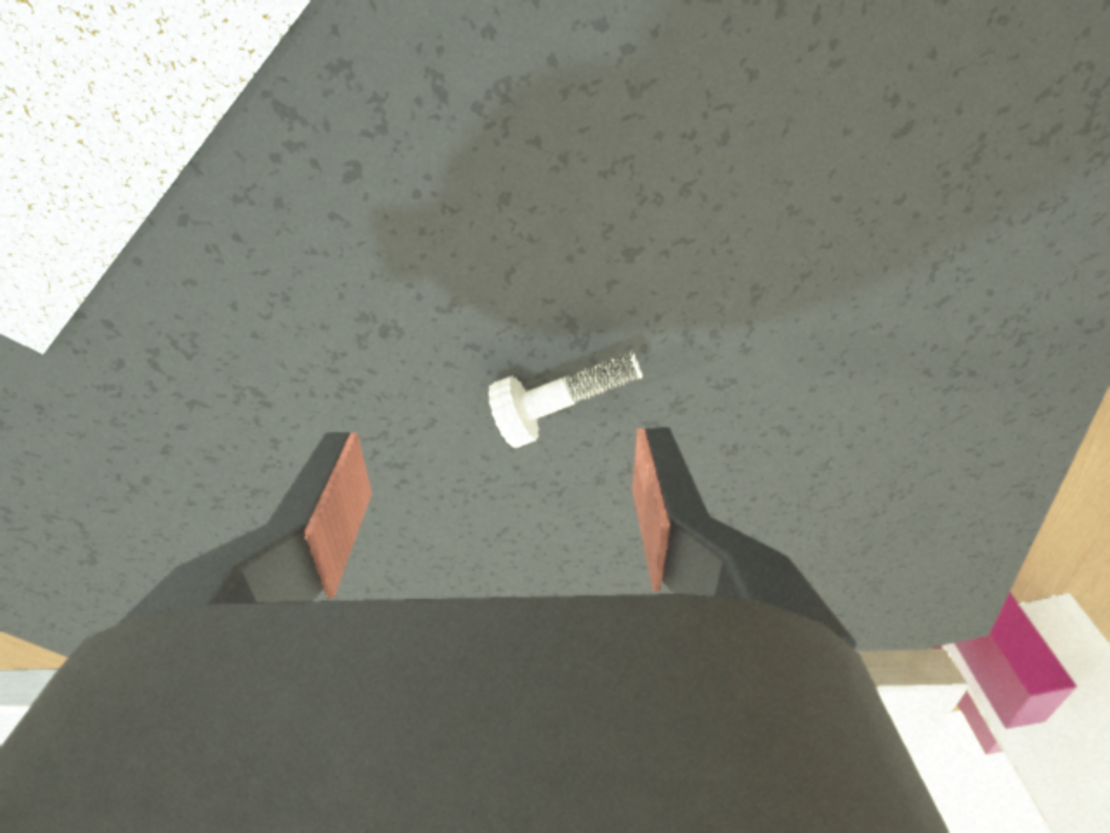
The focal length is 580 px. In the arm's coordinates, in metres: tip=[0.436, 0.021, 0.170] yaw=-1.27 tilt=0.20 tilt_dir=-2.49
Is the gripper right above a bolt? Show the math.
Bolt: pixel (554, 396)
Where the gripper would land: (494, 278)
Gap right in the image ≈ 0.017 m
Gap up in the image ≈ -0.037 m
Image right, in the arm's axes = (cos(yaw), sin(yaw)) = (cos(-1.27), sin(-1.27)) = (0.296, -0.955)
Image up, in the arm's axes = (-sin(yaw), cos(yaw)) = (0.955, 0.296)
Move = gap right * image right + gap up * image up = 0.017 * (0.296, -0.955) + (-0.037) * (0.955, 0.296) = (-0.030, -0.027) m
Goal = tip + move = (0.436, 0.021) + (-0.030, -0.027) = (0.406, -0.006) m
Distance to move = sqrt((-0.030)^2 + (-0.027)^2) = 0.040 m
Lined up (within 0.02 m)? 0.040 >= 0.02, so no
